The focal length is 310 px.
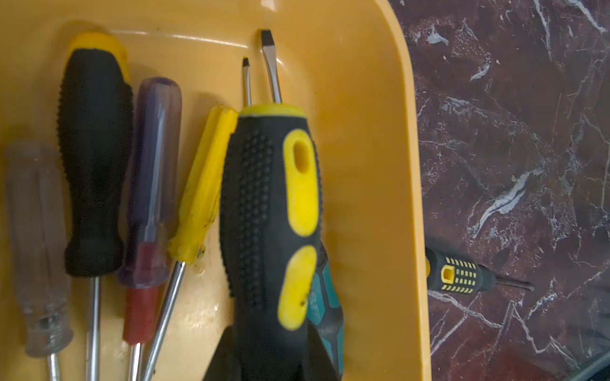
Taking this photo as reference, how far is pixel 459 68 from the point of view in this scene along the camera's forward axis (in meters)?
0.267

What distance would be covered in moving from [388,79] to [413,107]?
0.61 inches

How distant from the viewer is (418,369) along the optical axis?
147 millimetres

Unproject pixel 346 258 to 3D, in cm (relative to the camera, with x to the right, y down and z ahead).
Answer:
(2.1, 3.3, 17.2)

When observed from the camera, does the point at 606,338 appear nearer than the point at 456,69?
No

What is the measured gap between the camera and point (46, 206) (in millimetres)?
106

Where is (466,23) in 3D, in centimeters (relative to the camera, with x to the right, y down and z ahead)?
(13.4, -13.3, 27.0)

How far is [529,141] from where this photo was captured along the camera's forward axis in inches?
12.98

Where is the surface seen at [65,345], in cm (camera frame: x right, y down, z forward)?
(-9.3, 5.6, 11.5)

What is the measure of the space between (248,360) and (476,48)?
11.98 inches

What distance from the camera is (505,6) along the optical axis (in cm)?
30.2

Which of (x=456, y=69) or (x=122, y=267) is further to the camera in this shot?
(x=456, y=69)

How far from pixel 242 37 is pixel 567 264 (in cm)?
40.7

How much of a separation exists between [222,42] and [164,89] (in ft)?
0.143

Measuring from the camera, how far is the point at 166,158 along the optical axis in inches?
4.98

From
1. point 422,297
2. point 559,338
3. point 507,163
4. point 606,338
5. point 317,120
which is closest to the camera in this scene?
point 422,297

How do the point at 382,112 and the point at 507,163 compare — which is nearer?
the point at 382,112

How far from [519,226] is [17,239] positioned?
0.372m

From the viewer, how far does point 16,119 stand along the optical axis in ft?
0.343

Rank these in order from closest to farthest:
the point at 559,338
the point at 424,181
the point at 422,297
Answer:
the point at 422,297, the point at 424,181, the point at 559,338

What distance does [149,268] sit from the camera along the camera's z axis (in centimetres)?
12.5

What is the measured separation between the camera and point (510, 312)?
0.317m

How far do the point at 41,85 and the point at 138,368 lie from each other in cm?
11.8
